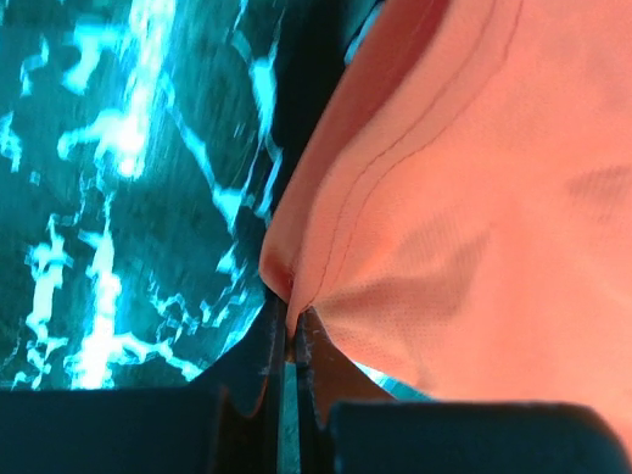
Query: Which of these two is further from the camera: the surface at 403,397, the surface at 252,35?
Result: the surface at 403,397
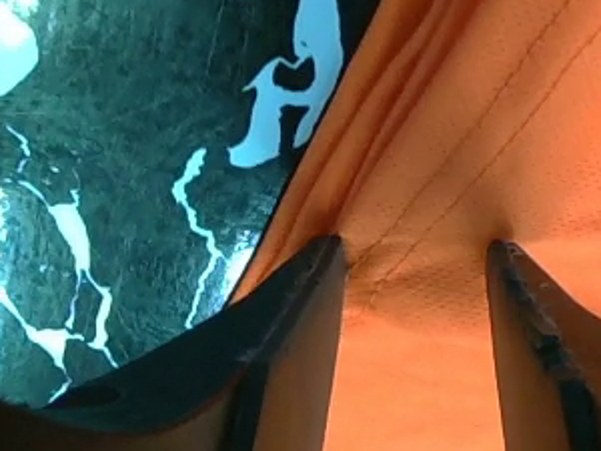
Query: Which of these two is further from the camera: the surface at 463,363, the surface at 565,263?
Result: the surface at 463,363
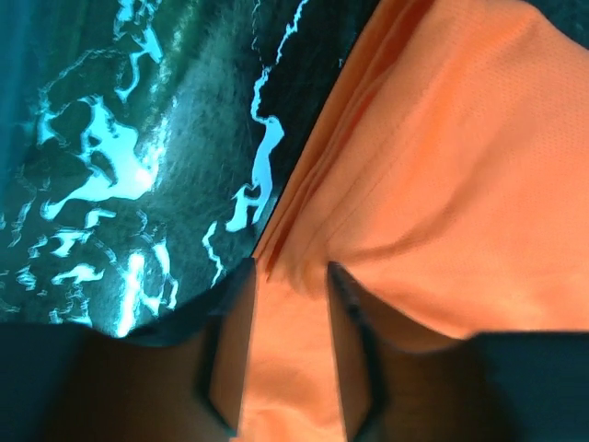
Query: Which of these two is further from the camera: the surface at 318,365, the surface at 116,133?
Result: the surface at 318,365
